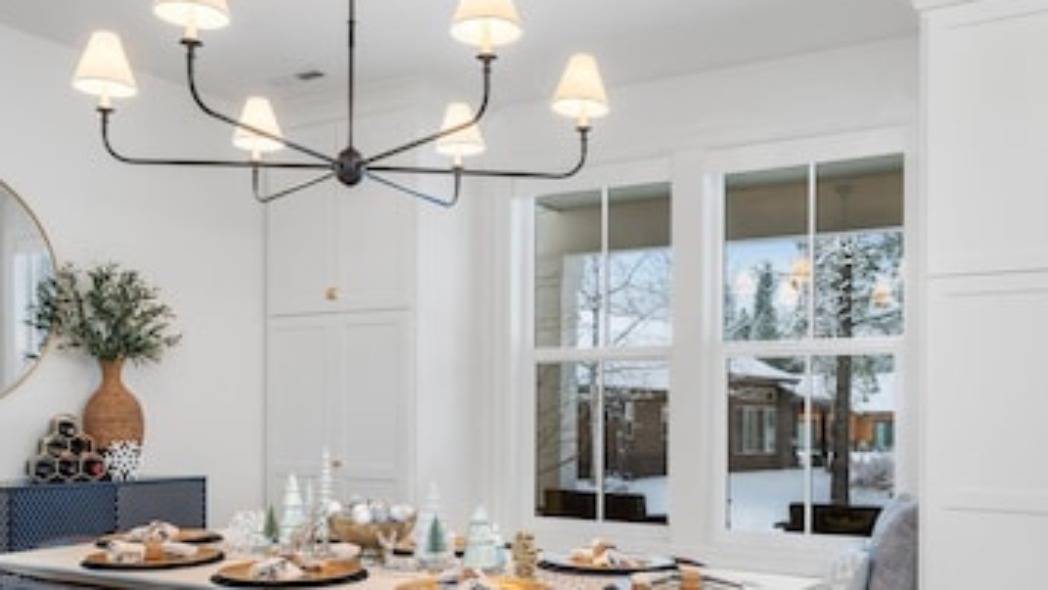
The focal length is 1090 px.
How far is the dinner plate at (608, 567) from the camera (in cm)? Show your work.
Edge pixels: (538, 565), (676, 565)
Physical span ≈ 38.9 cm
Span in pixels = 676 - 538 = 138 px
Depth = focal length × physical span / span in pixels = 1090 × 38.9 / 138 = 307.3 cm
